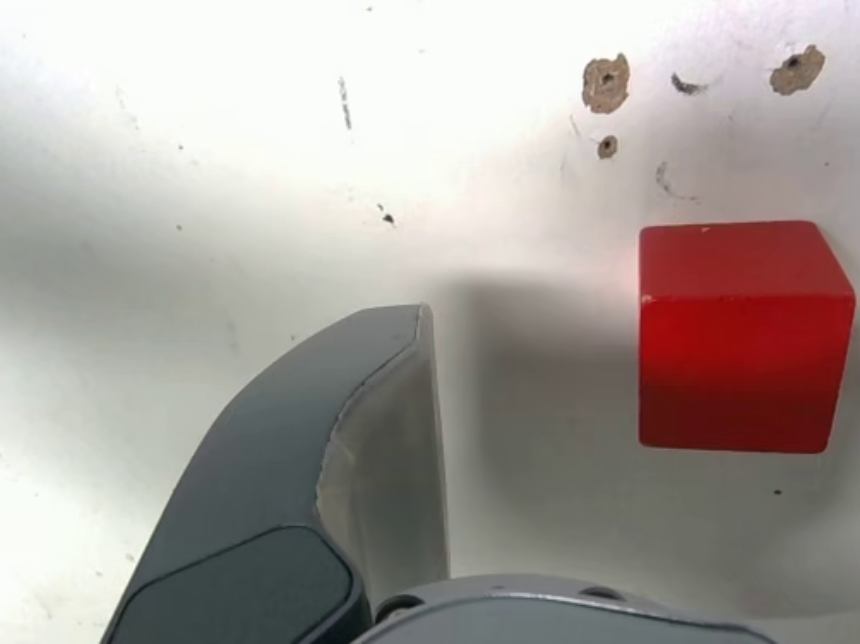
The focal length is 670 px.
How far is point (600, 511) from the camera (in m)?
0.225
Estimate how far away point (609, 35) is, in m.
0.148
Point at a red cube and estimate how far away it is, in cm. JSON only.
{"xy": [747, 304], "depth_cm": 13.1}
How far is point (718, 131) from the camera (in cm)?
15.3
